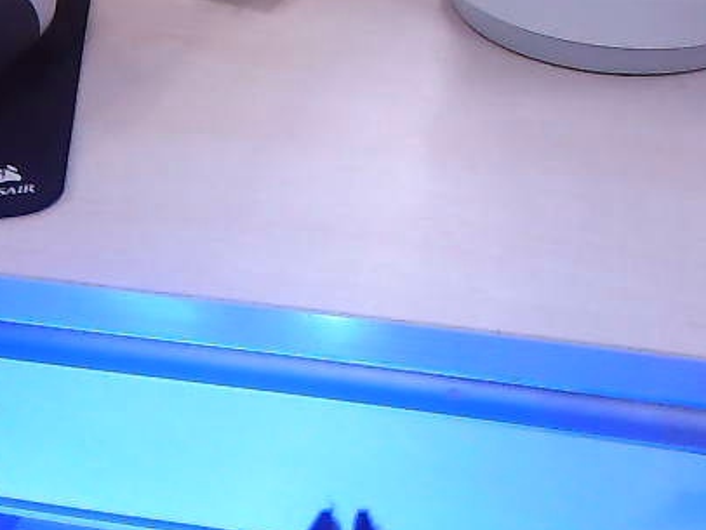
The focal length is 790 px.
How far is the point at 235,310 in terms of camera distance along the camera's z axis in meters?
0.304

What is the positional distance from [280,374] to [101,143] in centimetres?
14.0

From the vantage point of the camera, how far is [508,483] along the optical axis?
1.170 ft

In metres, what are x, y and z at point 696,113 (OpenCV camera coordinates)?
(0.171, -0.075, 0.380)

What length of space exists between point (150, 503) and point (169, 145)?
18.9 centimetres

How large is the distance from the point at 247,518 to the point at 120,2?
1.002 ft

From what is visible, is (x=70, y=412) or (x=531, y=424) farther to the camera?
(x=70, y=412)

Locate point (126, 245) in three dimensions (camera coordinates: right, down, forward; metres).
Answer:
(-0.090, -0.008, 0.326)

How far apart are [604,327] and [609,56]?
17.8cm

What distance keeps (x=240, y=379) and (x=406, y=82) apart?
0.175 metres

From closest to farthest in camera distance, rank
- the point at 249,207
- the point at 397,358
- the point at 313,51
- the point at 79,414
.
1. the point at 397,358
2. the point at 249,207
3. the point at 79,414
4. the point at 313,51

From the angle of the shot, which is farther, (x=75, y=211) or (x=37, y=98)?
(x=37, y=98)

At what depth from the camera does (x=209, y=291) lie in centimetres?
30.7

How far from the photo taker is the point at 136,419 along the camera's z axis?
37.5cm

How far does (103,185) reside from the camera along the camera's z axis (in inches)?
13.94

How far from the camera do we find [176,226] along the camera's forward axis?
333 millimetres

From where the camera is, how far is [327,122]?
38.4 centimetres

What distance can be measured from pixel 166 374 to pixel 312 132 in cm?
12.8

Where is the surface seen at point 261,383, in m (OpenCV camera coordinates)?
(-0.038, 0.049, 0.340)

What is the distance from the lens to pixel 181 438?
37.9 cm

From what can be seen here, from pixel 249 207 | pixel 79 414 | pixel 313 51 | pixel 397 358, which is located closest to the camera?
pixel 397 358

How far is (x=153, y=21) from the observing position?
0.462 m

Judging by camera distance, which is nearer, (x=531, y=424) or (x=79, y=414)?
(x=531, y=424)
